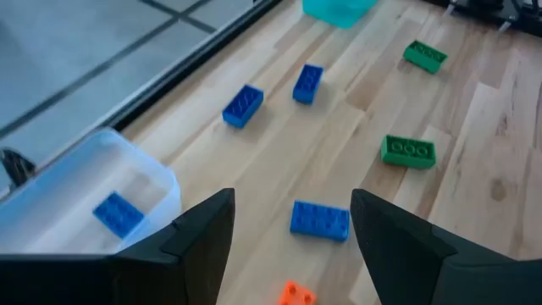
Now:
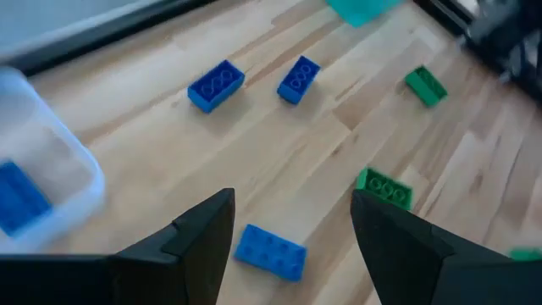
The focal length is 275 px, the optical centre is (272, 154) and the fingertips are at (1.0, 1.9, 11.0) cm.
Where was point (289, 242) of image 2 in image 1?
[331, 208]
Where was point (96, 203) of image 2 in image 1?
[175, 207]
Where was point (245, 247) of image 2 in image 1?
[296, 219]
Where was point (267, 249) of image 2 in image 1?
[315, 218]
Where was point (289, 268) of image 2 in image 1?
[336, 228]
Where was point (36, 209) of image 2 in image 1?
[136, 219]
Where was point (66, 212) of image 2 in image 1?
[154, 215]
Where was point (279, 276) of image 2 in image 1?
[330, 237]
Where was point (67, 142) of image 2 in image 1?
[147, 172]
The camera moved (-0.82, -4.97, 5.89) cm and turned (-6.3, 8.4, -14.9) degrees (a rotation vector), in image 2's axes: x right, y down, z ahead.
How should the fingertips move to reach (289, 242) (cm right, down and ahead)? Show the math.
Match in image 1: (331, 208)
Lens distortion: small
Without the rotation = (331, 208) rotated by (6.3, -8.4, 14.9) degrees = (278, 184)
Shift in y = 184 - 242 = -58 px
Pixels from centre = 184 - 154 = 30 px
Depth = (focal length · move down - pixels from centre · move ahead) / shift = (275 · (-4.97) - 30 · 5.89) / (-58) = (-1366.75 - 176.7) / (-58) = -1543.45 / (-58) = 26.6 cm
Right of the camera = (x - centre x) · depth / focal length = (289 - 272) · 26.6 / 275 = 1.6 cm
Down from the camera = (y - centre y) · depth / focal length = (242 - 154) · 26.6 / 275 = 8.5 cm
From the fingertips = (right, down, depth) - fingertips = (1.6, 8.5, 26.6) - (1.0, 1.9, 11.0) = (0.6, 6.6, 15.6) cm
Between the fingers? no
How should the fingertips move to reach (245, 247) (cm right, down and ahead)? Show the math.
Match in image 1: (296, 219)
Lens distortion: small
Without the rotation = (296, 219) rotated by (6.3, -8.4, 14.9) degrees = (243, 187)
Shift in y = 187 - 247 = -60 px
Pixels from centre = 187 - 154 = 33 px
Depth = (focal length · move down - pixels from centre · move ahead) / shift = (275 · (-4.97) - 33 · 5.89) / (-60) = (-1366.75 - 194.37) / (-60) = -1561.12 / (-60) = 26.0 cm
Right of the camera = (x - centre x) · depth / focal length = (245 - 272) · 26.0 / 275 = -2.6 cm
Down from the camera = (y - centre y) · depth / focal length = (247 - 154) · 26.0 / 275 = 8.8 cm
From the fingertips = (right, down, depth) - fingertips = (-2.6, 8.8, 26.0) - (1.0, 1.9, 11.0) = (-3.6, 6.9, 15.0) cm
Between the fingers? no
